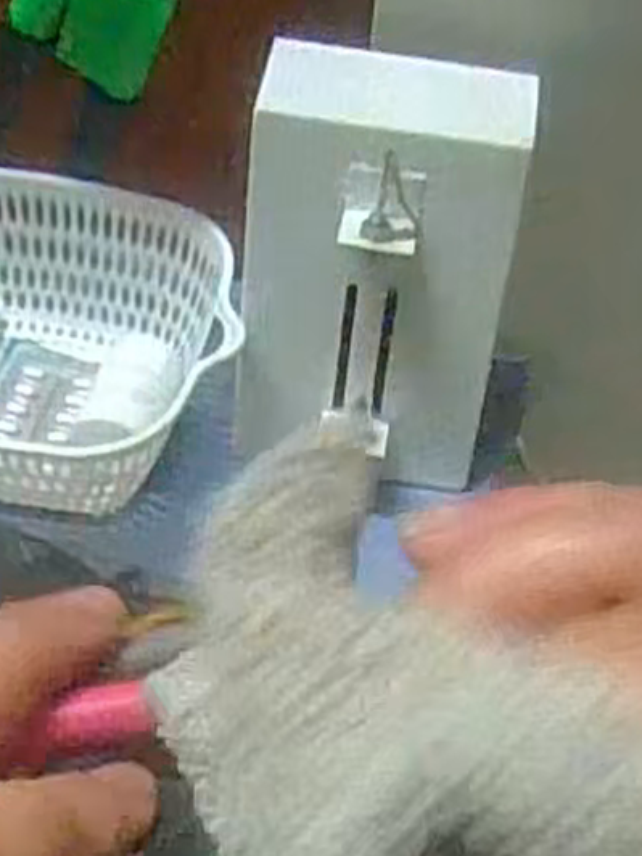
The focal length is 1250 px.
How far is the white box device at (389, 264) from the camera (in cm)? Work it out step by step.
Edge pixels: (457, 62), (394, 483)
Actual size: about 18.0 cm
Size in the image = sqrt((457 - 394)^2 + (483 - 62)^2) = 426 px
Depth = focal length * actual size / size in the image = 1250 * 18.0 / 426 = 52.8 cm
